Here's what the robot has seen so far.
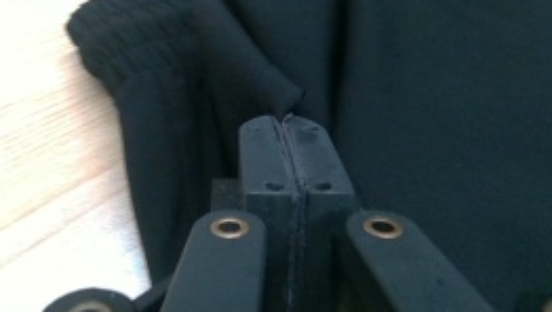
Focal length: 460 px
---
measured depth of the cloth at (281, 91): 11.9 centimeters.
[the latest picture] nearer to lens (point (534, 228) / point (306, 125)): Point (306, 125).
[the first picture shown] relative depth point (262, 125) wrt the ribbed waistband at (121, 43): -6.3 centimeters.
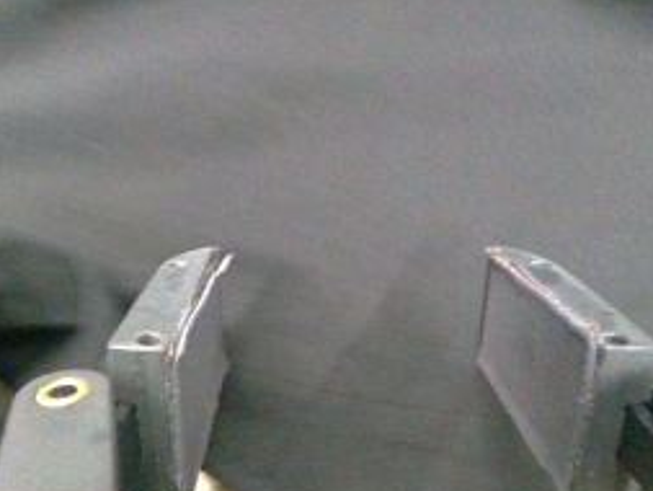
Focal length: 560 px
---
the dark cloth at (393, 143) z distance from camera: 17.2 centimeters.
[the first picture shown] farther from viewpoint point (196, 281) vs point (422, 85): Point (422, 85).
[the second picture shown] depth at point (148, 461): 7.0 centimeters.
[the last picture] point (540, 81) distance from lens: 18.9 centimeters.
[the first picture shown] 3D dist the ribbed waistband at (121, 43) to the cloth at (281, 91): 8.4 centimeters.
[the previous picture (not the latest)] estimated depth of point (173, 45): 17.2 centimeters.
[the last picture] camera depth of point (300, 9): 19.9 centimeters.
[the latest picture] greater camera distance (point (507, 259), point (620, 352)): Point (507, 259).
